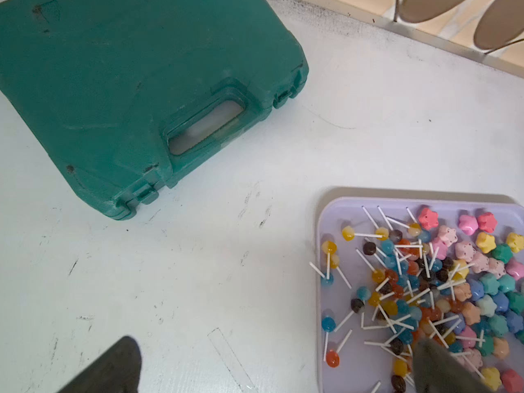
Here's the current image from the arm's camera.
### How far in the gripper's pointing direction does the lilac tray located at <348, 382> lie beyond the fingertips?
Around 11.4 cm to go.

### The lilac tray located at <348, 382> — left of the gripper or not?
No

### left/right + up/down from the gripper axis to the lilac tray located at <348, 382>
It's 7.5 cm right and 20.9 cm down.

